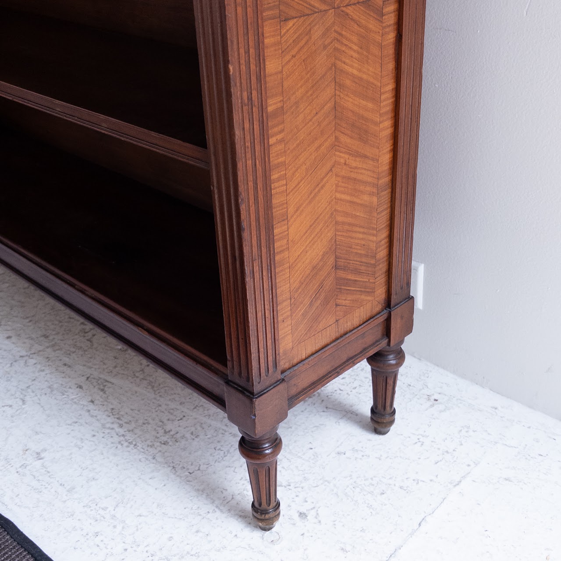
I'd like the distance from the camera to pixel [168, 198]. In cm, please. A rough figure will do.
249
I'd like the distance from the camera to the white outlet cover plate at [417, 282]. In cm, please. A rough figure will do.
231
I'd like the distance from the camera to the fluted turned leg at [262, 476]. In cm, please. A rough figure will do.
195
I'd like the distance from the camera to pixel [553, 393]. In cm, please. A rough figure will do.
218
